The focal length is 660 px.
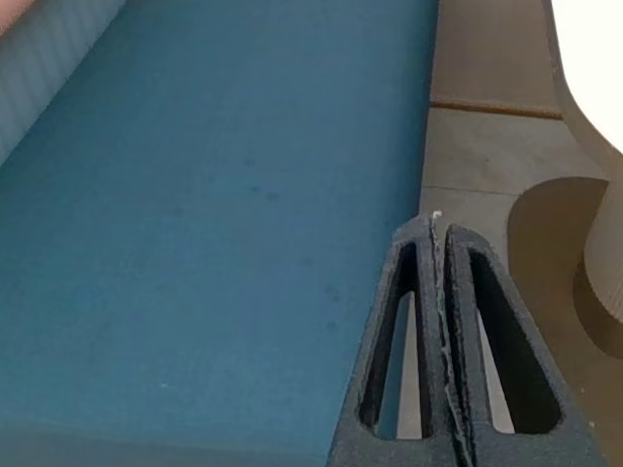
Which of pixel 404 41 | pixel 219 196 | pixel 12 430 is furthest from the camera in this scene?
pixel 404 41

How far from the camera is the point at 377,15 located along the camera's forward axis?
1.060 metres

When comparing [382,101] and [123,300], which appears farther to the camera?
[382,101]

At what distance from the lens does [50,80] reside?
926mm

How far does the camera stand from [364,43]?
99.6cm

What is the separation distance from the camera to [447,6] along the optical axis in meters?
1.485

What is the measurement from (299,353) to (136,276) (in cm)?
19.4

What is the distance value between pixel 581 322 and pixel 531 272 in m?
0.141

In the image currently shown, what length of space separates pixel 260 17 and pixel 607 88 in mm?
747

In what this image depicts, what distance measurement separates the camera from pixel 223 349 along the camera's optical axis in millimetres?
620

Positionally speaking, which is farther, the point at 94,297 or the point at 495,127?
the point at 495,127

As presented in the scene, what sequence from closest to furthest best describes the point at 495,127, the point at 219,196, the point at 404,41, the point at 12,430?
1. the point at 12,430
2. the point at 219,196
3. the point at 404,41
4. the point at 495,127

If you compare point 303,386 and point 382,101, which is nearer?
point 303,386

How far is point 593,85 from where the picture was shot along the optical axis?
41.2 centimetres

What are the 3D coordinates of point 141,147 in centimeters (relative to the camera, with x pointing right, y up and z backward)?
(-20.7, 10.6, -83.8)

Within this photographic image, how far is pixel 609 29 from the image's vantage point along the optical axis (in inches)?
18.12

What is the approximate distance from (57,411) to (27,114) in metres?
0.450

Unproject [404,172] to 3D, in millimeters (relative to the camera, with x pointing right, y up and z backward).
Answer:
(115, 74, -800)

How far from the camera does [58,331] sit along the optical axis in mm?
641

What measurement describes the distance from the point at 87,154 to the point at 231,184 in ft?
0.621

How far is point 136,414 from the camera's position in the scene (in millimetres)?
573

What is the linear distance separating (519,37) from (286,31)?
714 mm

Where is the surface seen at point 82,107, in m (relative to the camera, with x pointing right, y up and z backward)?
(-0.298, 0.165, -0.903)
